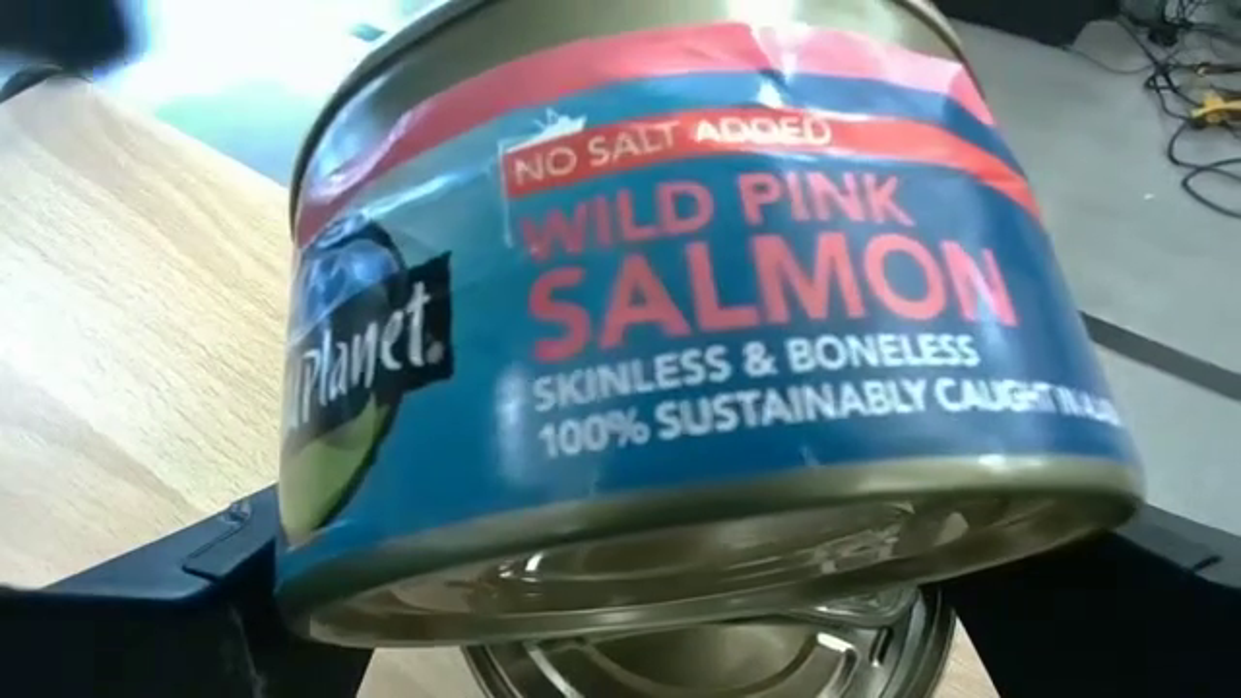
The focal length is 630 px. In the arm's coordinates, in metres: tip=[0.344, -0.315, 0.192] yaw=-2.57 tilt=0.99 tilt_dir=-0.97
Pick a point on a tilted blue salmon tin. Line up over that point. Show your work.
Tilted blue salmon tin: at (699, 330)
Spot straight below the gripper: (678, 454)
Offset right in the picture ≈ -0.001 m
Offset up in the picture ≈ -0.018 m, after correcting for the viewing angle (in raw pixels, the point is above the landing spot)
Picture right, in the arm's axes = (cos(yaw), sin(yaw)) = (cos(-2.57), sin(-2.57)) = (-0.841, -0.541)
Picture up, in the arm's axes = (-sin(yaw), cos(yaw)) = (0.541, -0.841)
Move = offset right · picture right + offset up · picture up = -0.001 · (-0.841, -0.541) + (-0.018) · (0.541, -0.841) = (-0.009, 0.016) m
Target = tip + move = (0.344, -0.315) + (-0.009, 0.016) = (0.335, -0.299) m
Length of the move = √((-0.009)² + 0.016²) = 0.018 m
Lined up before the move (within 0.02 m)? 0.018 < 0.02, so yes
